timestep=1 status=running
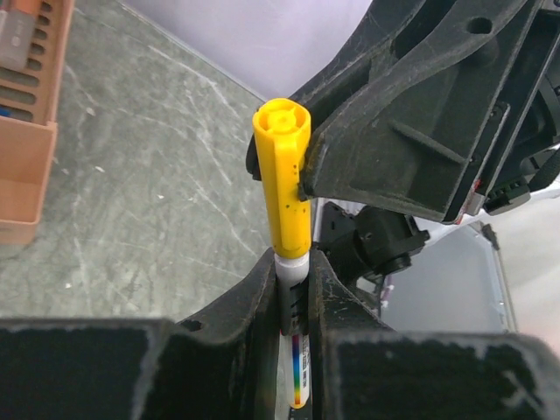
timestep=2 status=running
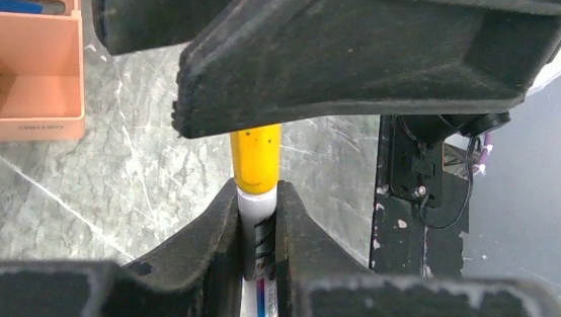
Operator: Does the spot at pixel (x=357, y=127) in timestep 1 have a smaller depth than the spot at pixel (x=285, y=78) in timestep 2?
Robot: no
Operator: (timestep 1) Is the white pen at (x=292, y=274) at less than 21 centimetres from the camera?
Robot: yes
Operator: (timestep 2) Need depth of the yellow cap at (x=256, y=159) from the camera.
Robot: 9.8 centimetres
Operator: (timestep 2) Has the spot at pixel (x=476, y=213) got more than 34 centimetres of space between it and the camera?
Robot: yes
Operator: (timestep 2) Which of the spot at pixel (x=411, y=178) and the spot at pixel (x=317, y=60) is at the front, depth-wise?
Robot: the spot at pixel (x=317, y=60)
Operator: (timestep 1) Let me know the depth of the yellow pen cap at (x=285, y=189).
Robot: 8.6 centimetres
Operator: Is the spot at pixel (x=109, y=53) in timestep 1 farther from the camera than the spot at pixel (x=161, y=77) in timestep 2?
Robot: yes
